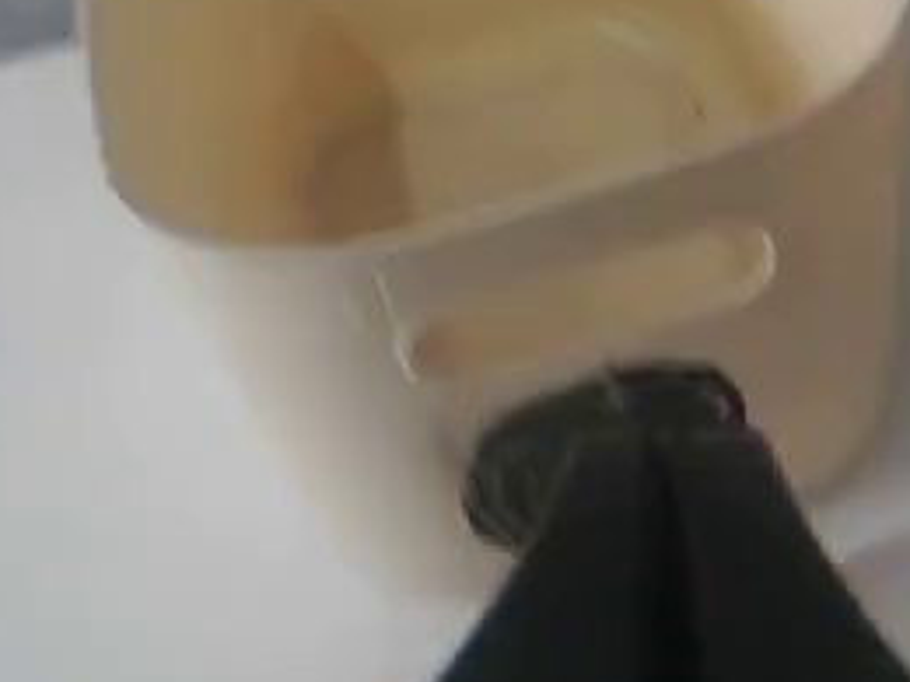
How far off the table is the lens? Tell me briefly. It's 36.0 cm up.
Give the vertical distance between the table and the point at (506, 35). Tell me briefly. Its height is 1.5 cm.
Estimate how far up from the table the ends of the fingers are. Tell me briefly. The drop is 26.1 cm.
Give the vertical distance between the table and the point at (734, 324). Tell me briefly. Its height is 8.5 cm.
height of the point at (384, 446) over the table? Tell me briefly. Its height is 7.8 cm.
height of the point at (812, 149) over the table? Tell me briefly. It's 13.1 cm up.
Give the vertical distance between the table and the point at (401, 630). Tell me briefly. Its height is 0.0 cm.
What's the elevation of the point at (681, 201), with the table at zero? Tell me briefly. It's 13.1 cm up.
